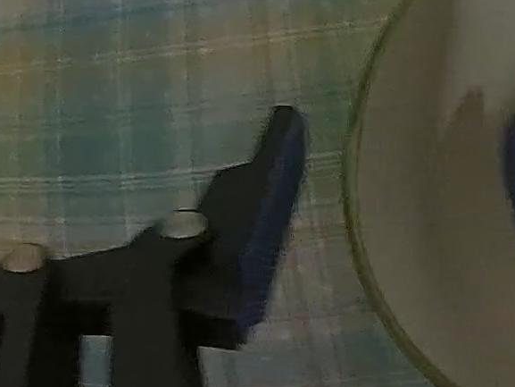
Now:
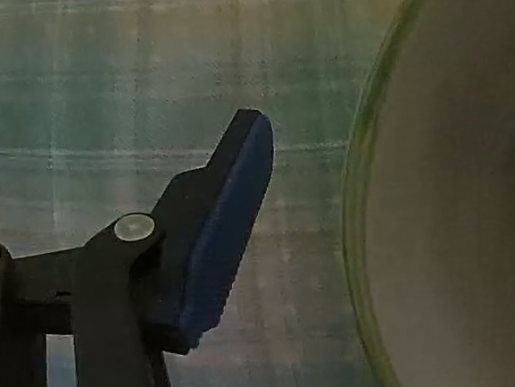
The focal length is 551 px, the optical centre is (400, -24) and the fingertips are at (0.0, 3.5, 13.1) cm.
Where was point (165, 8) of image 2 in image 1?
[209, 51]
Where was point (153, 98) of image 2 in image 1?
[206, 124]
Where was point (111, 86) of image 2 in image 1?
[169, 117]
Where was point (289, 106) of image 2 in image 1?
[316, 123]
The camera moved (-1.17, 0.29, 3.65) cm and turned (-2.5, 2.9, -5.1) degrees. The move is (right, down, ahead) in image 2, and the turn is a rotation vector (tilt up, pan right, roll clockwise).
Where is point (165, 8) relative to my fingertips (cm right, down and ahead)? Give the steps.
Match in image 1: (209, 51)
Lens distortion: too large to triangulate
Depth: about 16.4 cm
Right of the camera: about -7.5 cm
Down from the camera: about 1.0 cm
From the fingertips = (right, down, depth) - fingertips = (-7.5, 1.0, 16.4) - (0.0, 3.5, 13.1) = (-7.5, -2.5, 3.3) cm
Between the fingers? no
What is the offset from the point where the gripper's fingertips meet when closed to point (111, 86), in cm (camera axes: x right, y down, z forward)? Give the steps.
Match in image 1: (169, 117)
Lens distortion: too large to triangulate
Depth: about 15.2 cm
Right of the camera: about -9.0 cm
Down from the camera: about 3.4 cm
From the fingertips = (right, down, depth) - fingertips = (-9.0, 3.4, 15.2) - (0.0, 3.5, 13.1) = (-9.0, -0.1, 2.1) cm
Between the fingers? no
